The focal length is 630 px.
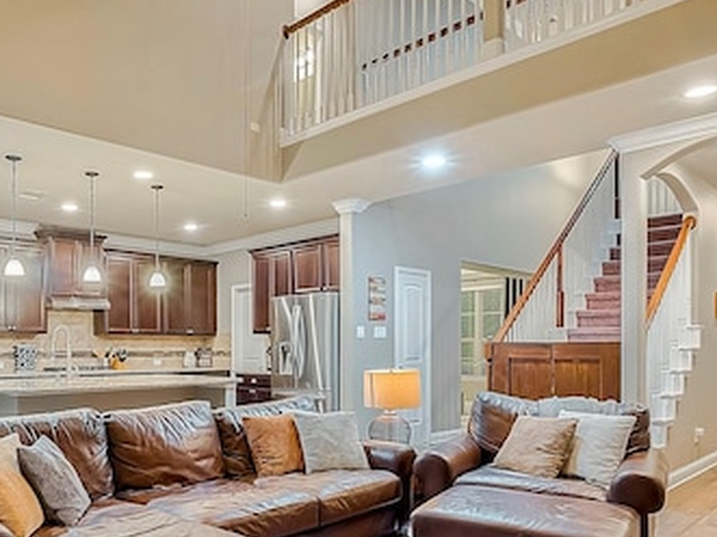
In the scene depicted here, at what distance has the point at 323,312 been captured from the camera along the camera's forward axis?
6.66 meters

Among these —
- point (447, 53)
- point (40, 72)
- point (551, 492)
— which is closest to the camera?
point (551, 492)

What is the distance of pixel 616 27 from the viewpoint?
389 centimetres

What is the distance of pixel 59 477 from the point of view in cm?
264

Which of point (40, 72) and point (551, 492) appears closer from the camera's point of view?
point (551, 492)

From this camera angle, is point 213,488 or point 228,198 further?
point 228,198

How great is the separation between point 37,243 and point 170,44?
12.0 ft

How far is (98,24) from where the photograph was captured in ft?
14.8

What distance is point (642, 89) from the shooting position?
3.99m

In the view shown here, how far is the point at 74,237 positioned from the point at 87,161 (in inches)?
116

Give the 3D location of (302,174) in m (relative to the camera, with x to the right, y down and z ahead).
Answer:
(-0.53, -0.81, 5.63)

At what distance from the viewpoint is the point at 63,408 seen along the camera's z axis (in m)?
5.17

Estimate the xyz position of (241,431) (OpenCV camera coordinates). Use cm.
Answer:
(-75, 103, 383)

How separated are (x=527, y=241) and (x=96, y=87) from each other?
21.3 ft

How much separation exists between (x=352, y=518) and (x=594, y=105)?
291 centimetres

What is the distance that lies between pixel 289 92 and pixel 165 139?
145 cm

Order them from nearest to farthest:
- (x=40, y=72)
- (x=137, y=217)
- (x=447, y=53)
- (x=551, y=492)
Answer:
(x=551, y=492)
(x=40, y=72)
(x=447, y=53)
(x=137, y=217)

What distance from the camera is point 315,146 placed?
5525mm

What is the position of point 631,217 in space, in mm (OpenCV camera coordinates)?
(2007, -355, 5065)

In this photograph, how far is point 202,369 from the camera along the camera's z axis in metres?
8.90

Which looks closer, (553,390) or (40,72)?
(40,72)

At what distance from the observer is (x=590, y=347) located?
5.76m

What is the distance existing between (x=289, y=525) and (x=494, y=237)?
6.19m
